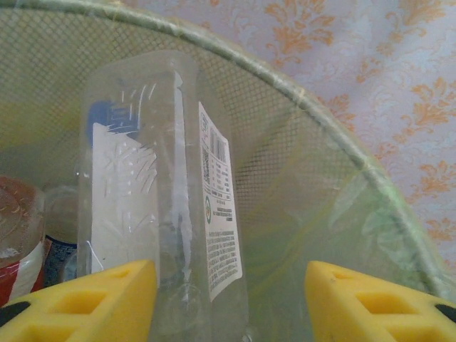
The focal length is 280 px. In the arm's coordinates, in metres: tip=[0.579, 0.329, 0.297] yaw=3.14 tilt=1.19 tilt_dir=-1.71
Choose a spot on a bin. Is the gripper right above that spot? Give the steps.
Bin: pixel (317, 199)
Spot straight below the gripper: (199, 306)
Offset right in the image ≈ 0.057 m
Offset up in the image ≈ 0.054 m
Image right, in the arm's axes = (cos(yaw), sin(yaw)) = (cos(3.14), sin(3.14)) = (-1.000, 0.002)
Image up, in the arm's axes = (-sin(yaw), cos(yaw)) = (-0.002, -1.000)
Move = offset right * image right + offset up * image up = 0.057 * (-1.000, 0.002) + 0.054 * (-0.002, -1.000) = (-0.057, -0.054) m
Target = tip + move = (0.579, 0.329) + (-0.057, -0.054) = (0.522, 0.275) m
Distance to move = sqrt((-0.057)^2 + (-0.054)^2) = 0.079 m
Lined up (within 0.02 m)? 0.079 >= 0.02, so no
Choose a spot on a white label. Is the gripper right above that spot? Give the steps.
White label: pixel (124, 187)
Spot straight below the gripper: (199, 306)
Offset right in the image ≈ -0.043 m
Offset up in the image ≈ 0.043 m
Image right, in the arm's axes = (cos(yaw), sin(yaw)) = (cos(3.14), sin(3.14)) = (-1.000, 0.002)
Image up, in the arm's axes = (-sin(yaw), cos(yaw)) = (-0.002, -1.000)
Move = offset right * image right + offset up * image up = -0.043 * (-1.000, 0.002) + 0.043 * (-0.002, -1.000) = (0.043, -0.043) m
Target = tip + move = (0.579, 0.329) + (0.043, -0.043) = (0.622, 0.286) m
Distance to move = sqrt(0.043^2 + (-0.043)^2) = 0.061 m
Lined up (within 0.02 m)? 0.061 >= 0.02, so no
